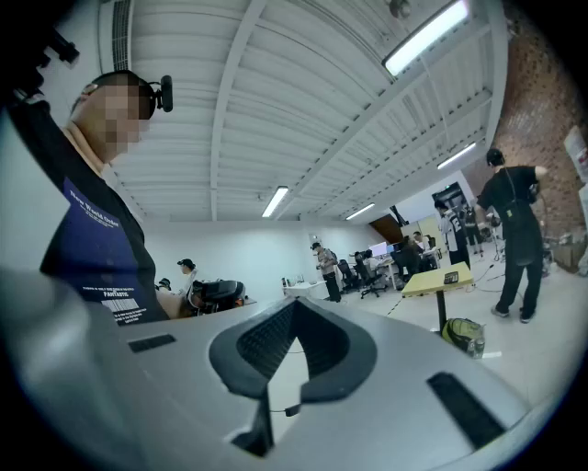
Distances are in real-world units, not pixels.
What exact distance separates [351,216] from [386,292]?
2526mm

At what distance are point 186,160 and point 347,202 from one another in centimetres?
414.2

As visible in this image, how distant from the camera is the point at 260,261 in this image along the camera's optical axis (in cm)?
329.2

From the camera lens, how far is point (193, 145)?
135.4 centimetres

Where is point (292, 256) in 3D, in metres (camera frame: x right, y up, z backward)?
(-0.069, -0.641, -3.727)

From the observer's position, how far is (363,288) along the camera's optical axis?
3.73 metres

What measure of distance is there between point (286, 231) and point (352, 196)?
2.17 metres

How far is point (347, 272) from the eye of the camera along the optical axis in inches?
153.61

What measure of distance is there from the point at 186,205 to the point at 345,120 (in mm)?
3217

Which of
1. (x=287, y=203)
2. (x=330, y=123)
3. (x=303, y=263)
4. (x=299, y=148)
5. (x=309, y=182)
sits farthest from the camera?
(x=303, y=263)

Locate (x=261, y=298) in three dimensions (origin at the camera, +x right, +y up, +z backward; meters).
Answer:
(-0.781, -1.526, -2.988)

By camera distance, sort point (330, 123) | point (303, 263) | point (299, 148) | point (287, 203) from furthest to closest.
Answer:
1. point (303, 263)
2. point (287, 203)
3. point (299, 148)
4. point (330, 123)

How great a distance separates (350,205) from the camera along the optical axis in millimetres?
4435

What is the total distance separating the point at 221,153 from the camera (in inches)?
63.72

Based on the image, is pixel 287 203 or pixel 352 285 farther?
pixel 352 285

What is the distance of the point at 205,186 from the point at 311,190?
221.1cm

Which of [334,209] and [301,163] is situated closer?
[301,163]

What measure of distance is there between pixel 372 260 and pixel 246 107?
12.020ft

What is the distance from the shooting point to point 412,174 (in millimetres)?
3016

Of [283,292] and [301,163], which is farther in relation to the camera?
[283,292]

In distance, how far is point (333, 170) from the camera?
253.0cm

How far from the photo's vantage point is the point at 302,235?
13.478ft

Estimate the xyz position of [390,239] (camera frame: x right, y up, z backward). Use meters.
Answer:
(4.548, -0.339, -5.905)
